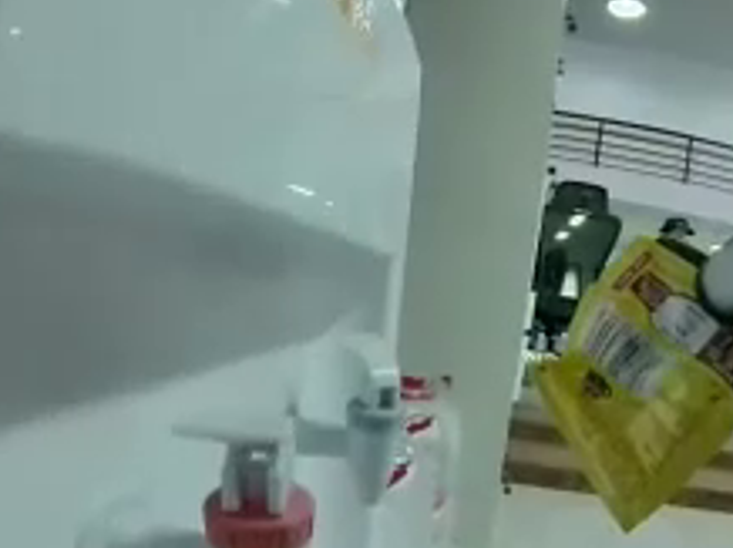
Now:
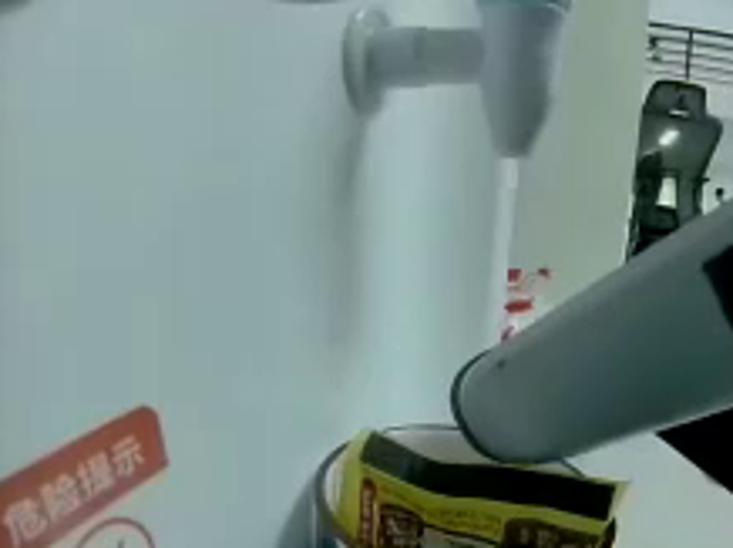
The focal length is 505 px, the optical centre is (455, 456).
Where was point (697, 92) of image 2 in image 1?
[599, 191]
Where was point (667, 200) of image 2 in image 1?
[569, 291]
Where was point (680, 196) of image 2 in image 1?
[582, 287]
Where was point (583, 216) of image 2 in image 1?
[483, 328]
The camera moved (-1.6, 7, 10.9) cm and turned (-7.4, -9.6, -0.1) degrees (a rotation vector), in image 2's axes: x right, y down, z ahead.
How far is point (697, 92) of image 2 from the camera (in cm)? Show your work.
Same point in image 1: (599, 191)
Lens distortion: too large to triangulate
Depth ~ 229.5 cm
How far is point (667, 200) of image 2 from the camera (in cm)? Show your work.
Same point in image 1: (569, 291)
Lens distortion: too large to triangulate
Depth ~ 260.4 cm
